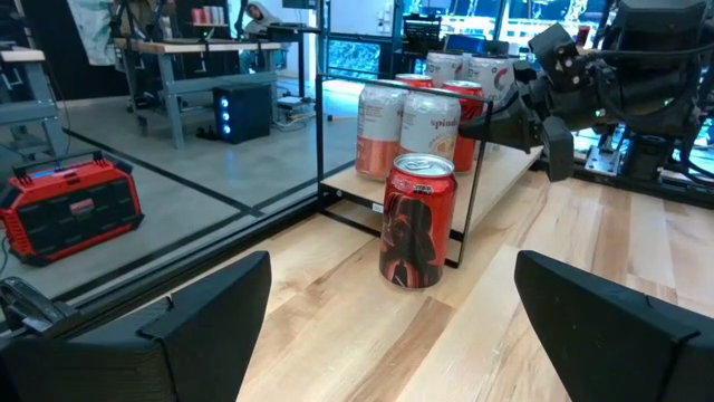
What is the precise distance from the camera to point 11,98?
2240mm

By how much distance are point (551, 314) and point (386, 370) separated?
0.20 m

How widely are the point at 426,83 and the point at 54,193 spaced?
1.79 metres

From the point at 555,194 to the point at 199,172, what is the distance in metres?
2.62

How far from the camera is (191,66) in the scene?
3203mm

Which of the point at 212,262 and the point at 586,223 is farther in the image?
the point at 586,223

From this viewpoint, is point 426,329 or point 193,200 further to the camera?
point 193,200

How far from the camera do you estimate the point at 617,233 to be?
465 mm

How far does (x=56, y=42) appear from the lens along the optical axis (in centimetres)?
348.3

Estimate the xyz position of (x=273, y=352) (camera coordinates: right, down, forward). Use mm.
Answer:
(-67, 115, 278)

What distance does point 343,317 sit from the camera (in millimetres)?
314

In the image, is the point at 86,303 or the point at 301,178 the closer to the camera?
the point at 86,303

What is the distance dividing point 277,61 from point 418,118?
3.82m

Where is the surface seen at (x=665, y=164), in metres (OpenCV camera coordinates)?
(0.520, -0.065, 0.608)

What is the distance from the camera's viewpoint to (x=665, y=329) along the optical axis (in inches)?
2.38

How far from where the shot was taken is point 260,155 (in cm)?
308.3

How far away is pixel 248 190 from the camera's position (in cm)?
243.2
